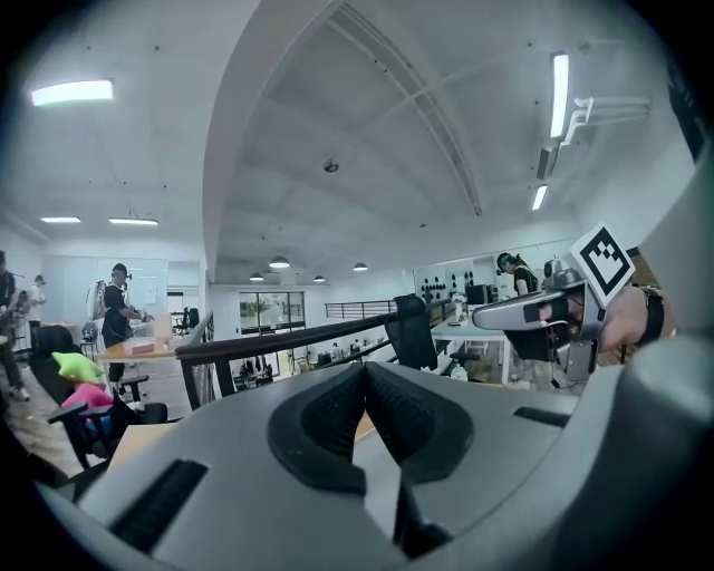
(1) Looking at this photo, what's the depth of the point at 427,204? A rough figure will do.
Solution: 4.3 metres.
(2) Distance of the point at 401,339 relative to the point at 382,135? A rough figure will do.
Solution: 2.9 metres.
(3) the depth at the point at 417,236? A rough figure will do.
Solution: 5.8 metres.
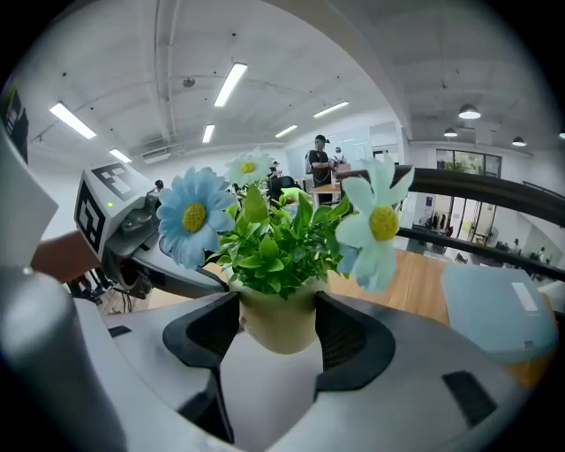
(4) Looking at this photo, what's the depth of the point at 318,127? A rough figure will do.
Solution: 4.5 metres.
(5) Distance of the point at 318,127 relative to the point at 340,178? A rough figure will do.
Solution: 5.7 metres.
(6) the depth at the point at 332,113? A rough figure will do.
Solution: 4.0 metres.
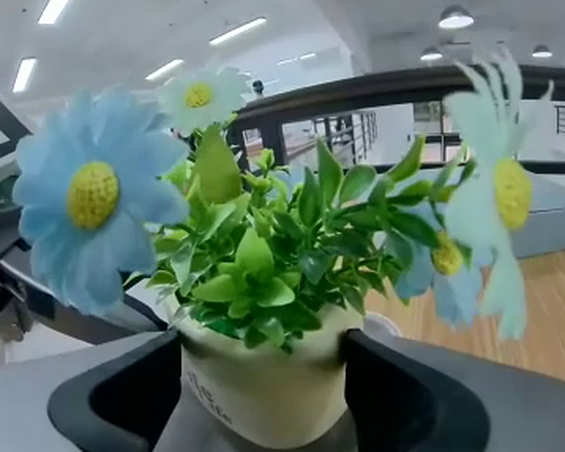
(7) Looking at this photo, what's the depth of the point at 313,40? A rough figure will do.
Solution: 4.2 metres.
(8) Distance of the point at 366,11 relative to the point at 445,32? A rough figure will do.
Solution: 2.1 metres.
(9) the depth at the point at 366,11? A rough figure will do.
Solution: 4.0 metres.
